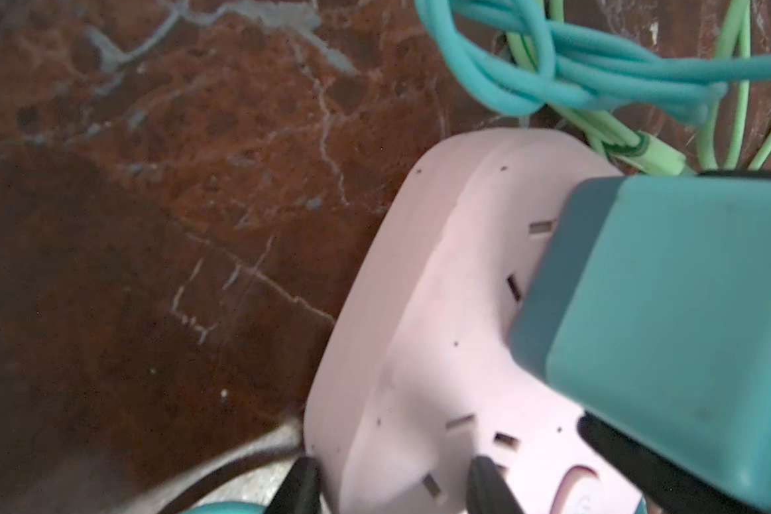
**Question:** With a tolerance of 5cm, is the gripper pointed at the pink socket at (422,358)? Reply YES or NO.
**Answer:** YES

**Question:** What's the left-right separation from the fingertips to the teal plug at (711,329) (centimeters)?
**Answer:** right 4.4cm

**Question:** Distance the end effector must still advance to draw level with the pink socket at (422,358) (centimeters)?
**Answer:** 0.6cm

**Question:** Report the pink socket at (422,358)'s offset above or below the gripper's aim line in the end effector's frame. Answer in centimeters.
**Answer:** up 2.8cm

